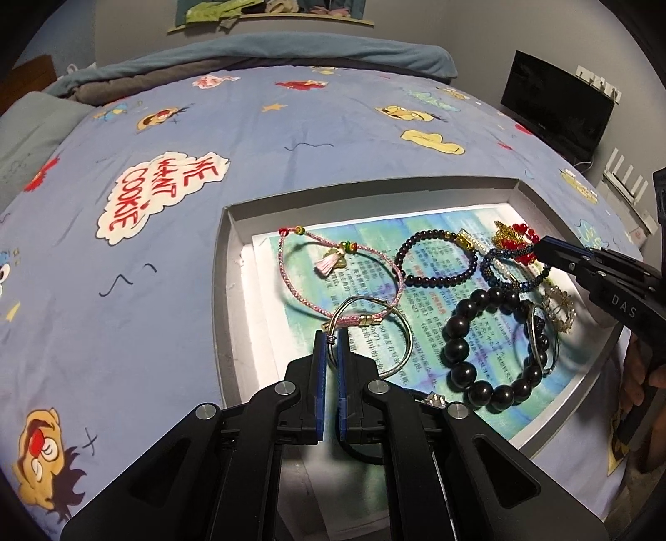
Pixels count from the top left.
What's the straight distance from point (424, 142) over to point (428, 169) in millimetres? Approx. 90 mm
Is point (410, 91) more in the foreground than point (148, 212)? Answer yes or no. No
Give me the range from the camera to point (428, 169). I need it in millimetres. Approx. 267 mm
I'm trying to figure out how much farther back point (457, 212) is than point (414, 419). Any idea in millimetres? Approx. 151 mm
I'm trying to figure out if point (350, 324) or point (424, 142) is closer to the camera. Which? Point (350, 324)
